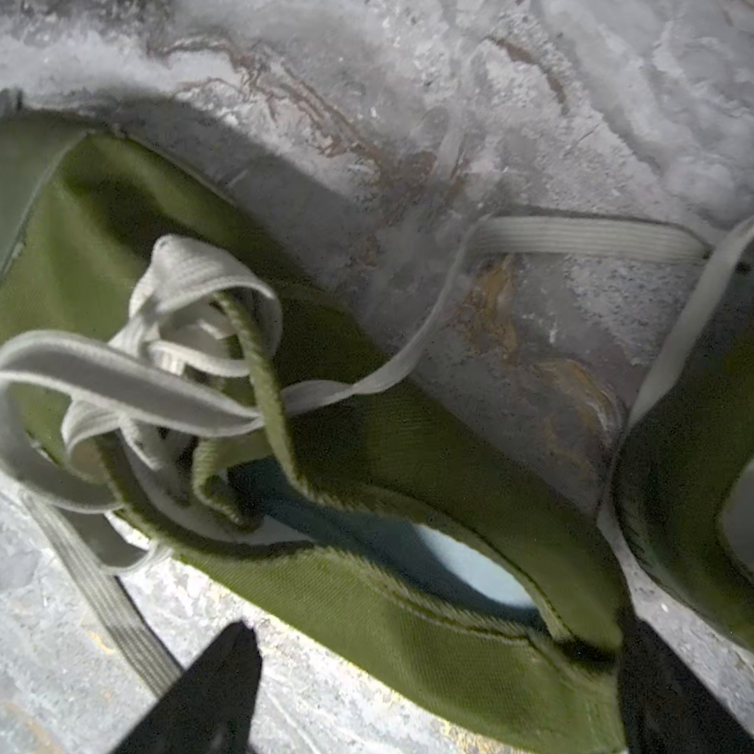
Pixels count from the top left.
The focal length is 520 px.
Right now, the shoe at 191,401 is 3.0 in from the gripper tips.
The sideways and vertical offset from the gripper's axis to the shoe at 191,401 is 2.3 in left and 1.0 in up.
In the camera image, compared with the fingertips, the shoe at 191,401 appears higher.
